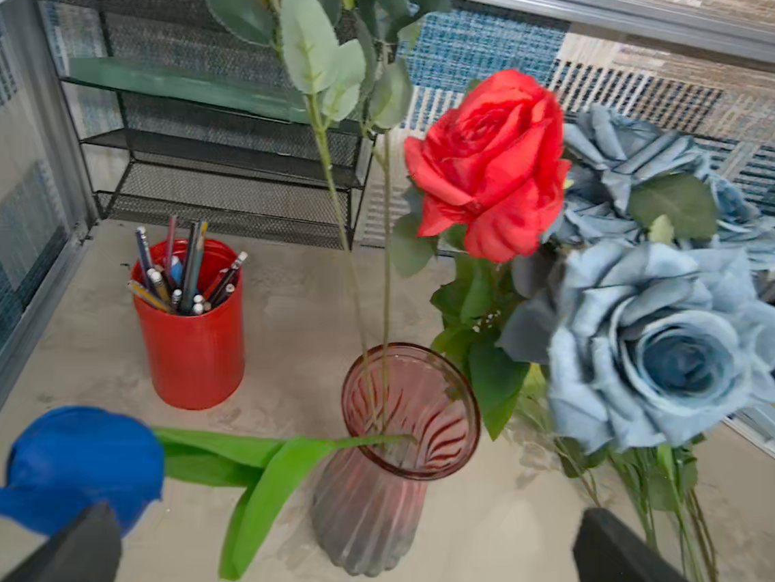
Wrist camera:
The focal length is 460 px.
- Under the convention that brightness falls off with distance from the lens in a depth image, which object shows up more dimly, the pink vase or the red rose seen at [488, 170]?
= the pink vase
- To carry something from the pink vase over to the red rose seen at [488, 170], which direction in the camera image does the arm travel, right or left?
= right
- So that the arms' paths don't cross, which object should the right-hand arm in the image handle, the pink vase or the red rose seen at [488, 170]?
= the red rose
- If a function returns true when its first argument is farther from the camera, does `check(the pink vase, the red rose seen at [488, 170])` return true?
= yes
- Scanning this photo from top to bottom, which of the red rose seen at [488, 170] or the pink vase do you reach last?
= the pink vase
